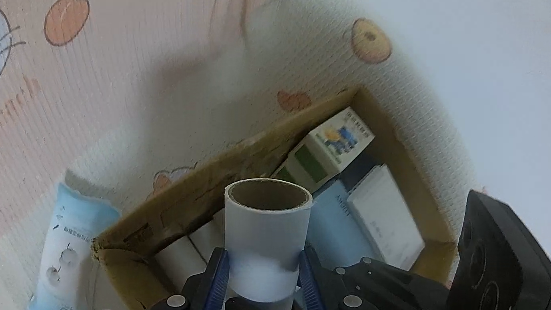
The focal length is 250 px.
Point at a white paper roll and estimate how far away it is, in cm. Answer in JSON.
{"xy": [262, 240], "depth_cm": 11.2}
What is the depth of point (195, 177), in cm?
15.0
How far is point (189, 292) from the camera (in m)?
0.09
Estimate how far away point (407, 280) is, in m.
0.11
